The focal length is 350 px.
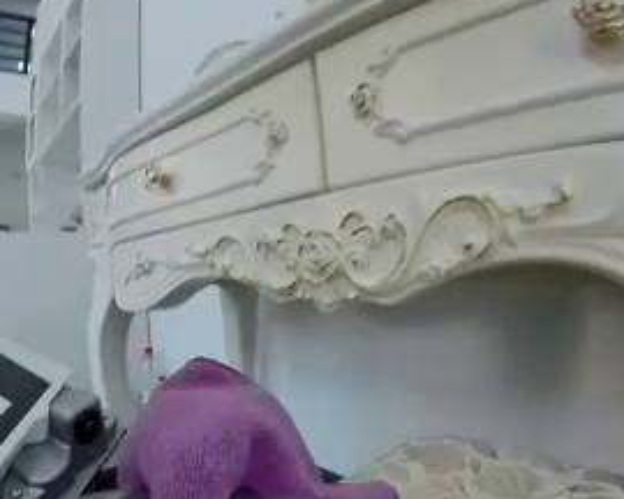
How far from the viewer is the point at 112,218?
1.458 feet

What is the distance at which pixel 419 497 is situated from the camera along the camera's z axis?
165 millimetres

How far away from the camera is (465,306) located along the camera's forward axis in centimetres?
62.4

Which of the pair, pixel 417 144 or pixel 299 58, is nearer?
pixel 417 144

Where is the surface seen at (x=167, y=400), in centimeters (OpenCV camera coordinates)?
(-4.8, 5.2, 10.5)

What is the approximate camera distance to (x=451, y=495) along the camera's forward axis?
0.166 metres

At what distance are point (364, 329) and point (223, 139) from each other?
20.14 inches

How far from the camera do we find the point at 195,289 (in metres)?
0.408

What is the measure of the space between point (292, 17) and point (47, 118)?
5.741ft

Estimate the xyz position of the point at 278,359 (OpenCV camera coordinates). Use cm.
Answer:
(-7.6, 27.5, 85.7)

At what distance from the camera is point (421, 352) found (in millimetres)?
664

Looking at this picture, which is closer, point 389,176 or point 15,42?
point 389,176

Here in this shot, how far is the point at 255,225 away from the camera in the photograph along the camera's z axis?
325 mm

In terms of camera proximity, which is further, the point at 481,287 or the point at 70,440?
the point at 481,287

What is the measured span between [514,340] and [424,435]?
248 millimetres

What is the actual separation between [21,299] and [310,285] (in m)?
1.036

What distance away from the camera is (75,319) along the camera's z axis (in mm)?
949

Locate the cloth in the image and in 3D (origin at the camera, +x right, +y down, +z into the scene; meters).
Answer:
(202, 430), at (-0.031, 0.055, 0.093)
